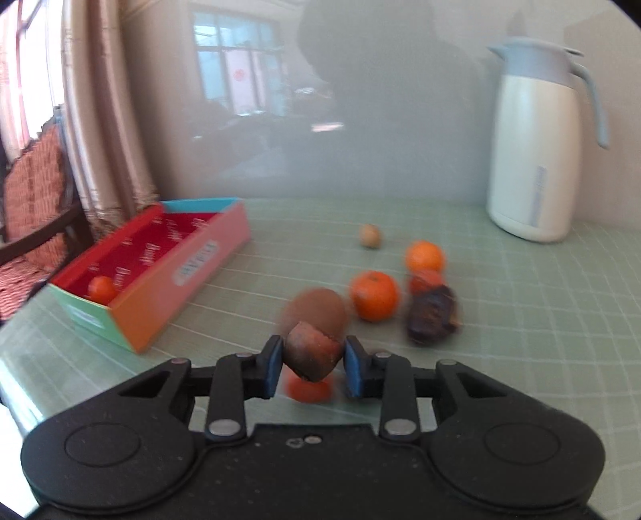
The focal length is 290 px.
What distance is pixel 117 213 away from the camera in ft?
2.01

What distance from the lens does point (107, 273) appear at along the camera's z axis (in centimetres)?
34.6

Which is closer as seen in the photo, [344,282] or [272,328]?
[272,328]

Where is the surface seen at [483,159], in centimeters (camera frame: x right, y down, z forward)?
(26.8, -17.9, 39.2)

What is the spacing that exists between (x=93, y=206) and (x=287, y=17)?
61.6 cm

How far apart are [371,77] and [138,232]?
17.16 inches

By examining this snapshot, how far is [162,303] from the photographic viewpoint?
0.26 m

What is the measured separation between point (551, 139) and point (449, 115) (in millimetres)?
180

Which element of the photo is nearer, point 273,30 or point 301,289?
point 301,289

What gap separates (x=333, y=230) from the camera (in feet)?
1.29

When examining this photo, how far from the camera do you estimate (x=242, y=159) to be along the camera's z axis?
0.57 m

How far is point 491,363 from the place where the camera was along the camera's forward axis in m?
0.19

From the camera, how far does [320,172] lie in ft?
1.71

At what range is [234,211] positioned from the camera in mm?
365

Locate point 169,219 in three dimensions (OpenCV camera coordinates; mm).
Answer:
(-238, -89, 446)

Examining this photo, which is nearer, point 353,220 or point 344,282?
point 344,282

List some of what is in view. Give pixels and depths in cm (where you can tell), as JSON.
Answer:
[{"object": "orange-red fruit", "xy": [308, 389]}, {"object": "small brown-and-red fruit", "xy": [310, 353]}, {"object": "red-orange fruit", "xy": [422, 280], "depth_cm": 24.1}, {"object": "green checked table", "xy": [521, 340], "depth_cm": 19.8}, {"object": "brown round fruit", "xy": [320, 306], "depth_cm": 21.1}, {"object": "dark wrinkled fruit", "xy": [433, 315], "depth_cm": 20.9}]

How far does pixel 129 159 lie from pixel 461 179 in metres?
0.71
